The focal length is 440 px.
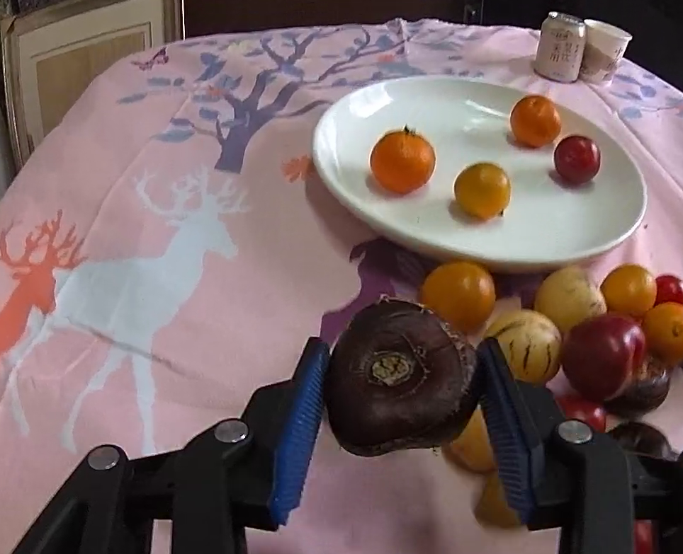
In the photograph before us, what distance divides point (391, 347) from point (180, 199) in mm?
246

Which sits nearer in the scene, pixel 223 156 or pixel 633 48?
pixel 223 156

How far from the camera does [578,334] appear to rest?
0.17 meters

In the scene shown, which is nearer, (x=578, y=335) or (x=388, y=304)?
(x=388, y=304)

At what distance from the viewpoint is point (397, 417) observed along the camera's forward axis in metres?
0.10

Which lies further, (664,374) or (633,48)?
(633,48)

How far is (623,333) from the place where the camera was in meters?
0.16

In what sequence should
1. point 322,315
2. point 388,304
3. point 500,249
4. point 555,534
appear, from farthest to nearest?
point 500,249 → point 322,315 → point 555,534 → point 388,304

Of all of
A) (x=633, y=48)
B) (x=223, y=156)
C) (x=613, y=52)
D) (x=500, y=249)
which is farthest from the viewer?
(x=633, y=48)

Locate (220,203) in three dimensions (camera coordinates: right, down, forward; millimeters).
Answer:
(-89, -52, 306)

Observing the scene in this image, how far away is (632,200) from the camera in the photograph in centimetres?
26.0

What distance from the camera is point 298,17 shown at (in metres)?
1.08

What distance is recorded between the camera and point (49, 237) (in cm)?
27.9

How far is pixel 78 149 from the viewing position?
0.37 metres

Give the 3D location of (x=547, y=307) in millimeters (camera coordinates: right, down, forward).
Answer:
(105, 17, 207)

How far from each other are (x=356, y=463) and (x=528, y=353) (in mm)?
92

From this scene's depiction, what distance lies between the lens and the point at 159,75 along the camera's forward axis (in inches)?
20.13

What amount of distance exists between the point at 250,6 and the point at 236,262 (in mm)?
1099

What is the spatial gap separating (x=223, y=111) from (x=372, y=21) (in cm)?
91.4

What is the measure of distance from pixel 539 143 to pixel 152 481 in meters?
0.37

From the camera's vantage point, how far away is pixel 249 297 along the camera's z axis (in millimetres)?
247

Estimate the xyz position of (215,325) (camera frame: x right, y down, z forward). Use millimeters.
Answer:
(-70, 27, 232)

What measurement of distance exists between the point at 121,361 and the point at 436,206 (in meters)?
0.22
